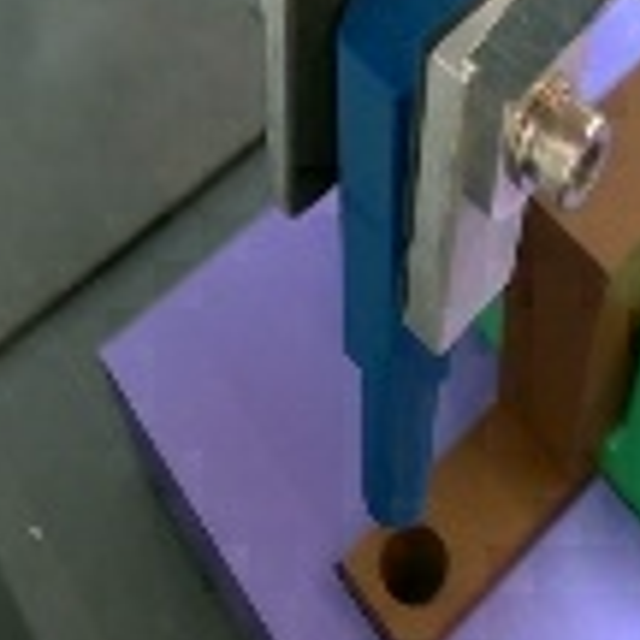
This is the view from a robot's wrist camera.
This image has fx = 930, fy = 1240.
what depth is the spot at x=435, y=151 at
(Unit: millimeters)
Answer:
125mm
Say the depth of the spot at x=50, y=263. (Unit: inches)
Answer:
15.2in
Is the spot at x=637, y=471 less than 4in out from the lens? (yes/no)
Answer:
no
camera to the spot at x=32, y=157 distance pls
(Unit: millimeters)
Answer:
382mm
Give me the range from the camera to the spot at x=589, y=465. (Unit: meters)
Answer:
0.261m
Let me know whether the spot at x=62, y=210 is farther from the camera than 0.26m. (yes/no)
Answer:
yes
